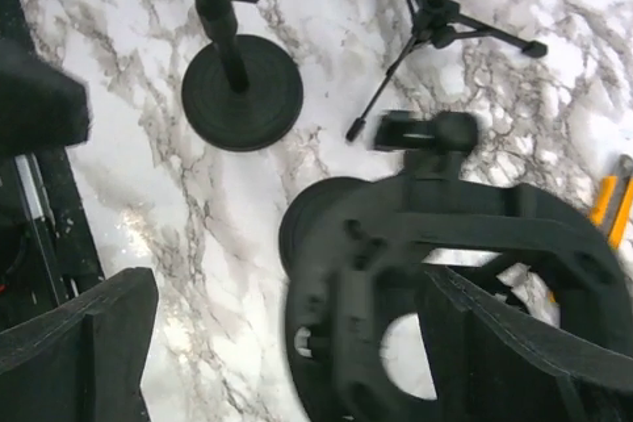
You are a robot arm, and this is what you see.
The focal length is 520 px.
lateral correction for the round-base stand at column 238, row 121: Left.
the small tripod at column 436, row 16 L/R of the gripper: Right.
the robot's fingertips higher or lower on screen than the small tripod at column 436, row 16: Lower.
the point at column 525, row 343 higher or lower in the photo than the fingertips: Lower.
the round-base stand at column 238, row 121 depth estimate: 454 millimetres.
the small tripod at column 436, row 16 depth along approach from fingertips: 302 millimetres.
